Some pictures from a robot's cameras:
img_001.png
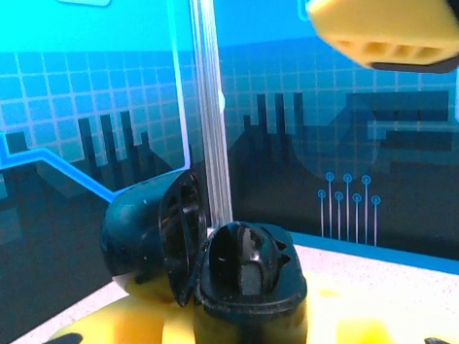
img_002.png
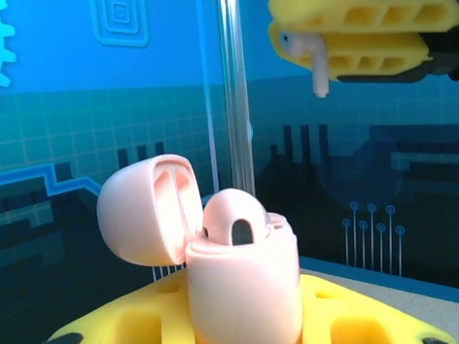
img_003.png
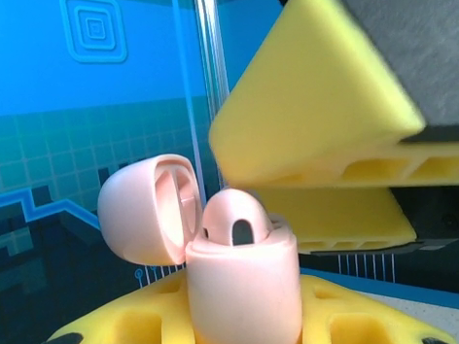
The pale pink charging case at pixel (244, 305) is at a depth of 60 millimeters.
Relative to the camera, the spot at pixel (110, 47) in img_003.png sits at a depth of 669 millimeters.
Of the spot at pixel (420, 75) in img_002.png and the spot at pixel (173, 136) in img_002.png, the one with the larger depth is the spot at pixel (173, 136) in img_002.png.
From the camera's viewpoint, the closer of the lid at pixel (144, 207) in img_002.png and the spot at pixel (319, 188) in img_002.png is the lid at pixel (144, 207) in img_002.png.
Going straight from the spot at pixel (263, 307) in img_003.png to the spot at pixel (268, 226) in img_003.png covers 14 millimeters.
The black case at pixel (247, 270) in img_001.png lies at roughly 66 millimeters from the camera.
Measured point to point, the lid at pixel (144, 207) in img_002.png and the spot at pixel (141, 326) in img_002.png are 22 millimeters apart.
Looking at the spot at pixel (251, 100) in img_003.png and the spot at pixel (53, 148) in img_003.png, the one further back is the spot at pixel (53, 148) in img_003.png.
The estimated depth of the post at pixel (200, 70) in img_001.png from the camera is 827 millimeters.
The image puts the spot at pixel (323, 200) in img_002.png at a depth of 814 millimeters.
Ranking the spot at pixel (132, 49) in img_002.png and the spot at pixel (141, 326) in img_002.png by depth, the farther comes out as the spot at pixel (132, 49) in img_002.png.
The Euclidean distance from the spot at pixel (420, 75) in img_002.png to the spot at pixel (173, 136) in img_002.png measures 640 millimeters.
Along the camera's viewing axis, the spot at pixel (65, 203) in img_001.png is 611 millimeters out.
